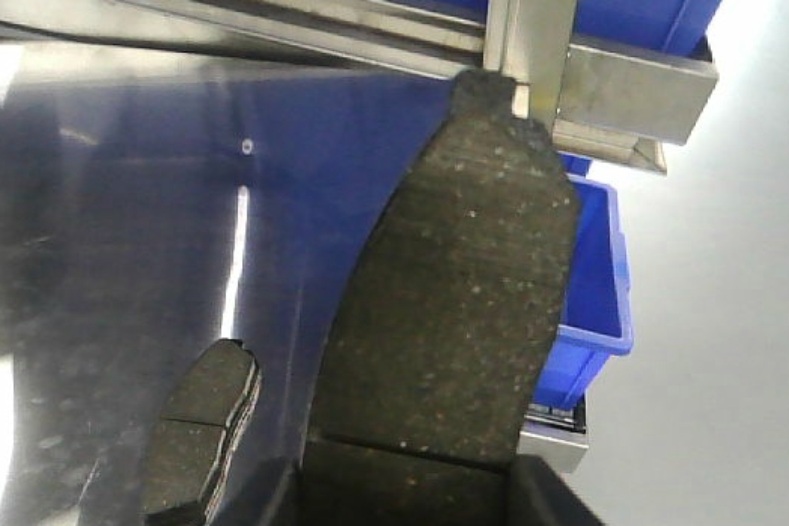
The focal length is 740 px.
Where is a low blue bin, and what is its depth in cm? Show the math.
Pixel: (598, 263)
Opposite edges: (577, 402), (613, 189)
Span in pixels = sqrt((613 - 577)**2 + (402 - 189)**2) = 216 px
True span ~ 34.8 cm
Distance from the camera = focal length * true span / span in pixels = 740 * 34.8 / 216 = 119.2 cm
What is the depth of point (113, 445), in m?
0.354
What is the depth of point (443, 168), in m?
0.115
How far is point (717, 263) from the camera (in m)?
1.759
